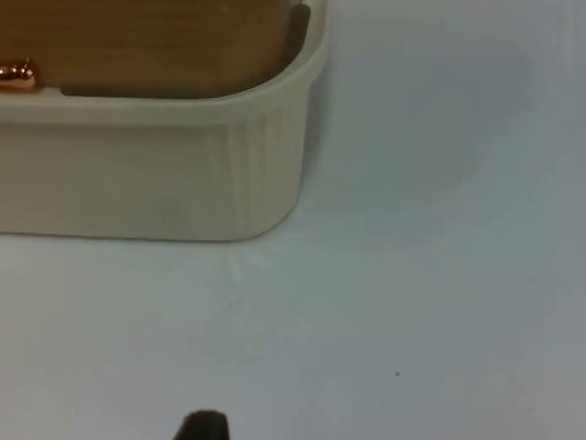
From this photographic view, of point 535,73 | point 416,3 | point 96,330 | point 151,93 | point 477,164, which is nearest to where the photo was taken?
point 151,93

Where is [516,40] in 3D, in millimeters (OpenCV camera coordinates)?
(185, -149, 659)

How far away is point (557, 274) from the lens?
1.608ft

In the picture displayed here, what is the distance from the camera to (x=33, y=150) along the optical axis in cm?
44.4

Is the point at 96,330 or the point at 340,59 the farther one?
the point at 340,59

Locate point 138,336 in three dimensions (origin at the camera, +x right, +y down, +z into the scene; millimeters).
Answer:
(-95, 72, 466)

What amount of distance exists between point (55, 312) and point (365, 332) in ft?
0.64

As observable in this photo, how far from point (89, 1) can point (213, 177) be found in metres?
0.12

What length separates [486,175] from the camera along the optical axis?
55.3 centimetres

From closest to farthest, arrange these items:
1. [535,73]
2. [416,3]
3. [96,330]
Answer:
[96,330]
[535,73]
[416,3]

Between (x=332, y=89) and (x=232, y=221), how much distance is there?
0.596 feet

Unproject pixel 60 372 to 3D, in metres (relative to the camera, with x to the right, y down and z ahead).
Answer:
(-0.138, 0.091, 0.450)

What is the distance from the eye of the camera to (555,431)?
16.44 inches

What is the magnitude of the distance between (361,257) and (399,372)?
0.293ft

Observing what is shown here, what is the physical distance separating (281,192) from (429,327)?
0.13 m

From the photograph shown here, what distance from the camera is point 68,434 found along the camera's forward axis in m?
0.42

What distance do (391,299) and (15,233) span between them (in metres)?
0.26

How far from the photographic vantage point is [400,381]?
44.1 centimetres

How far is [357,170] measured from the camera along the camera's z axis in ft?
1.84

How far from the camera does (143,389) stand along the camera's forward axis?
441 mm

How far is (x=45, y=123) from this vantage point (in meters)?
0.42

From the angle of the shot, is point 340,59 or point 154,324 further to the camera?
point 340,59

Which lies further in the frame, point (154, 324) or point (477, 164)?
point (477, 164)
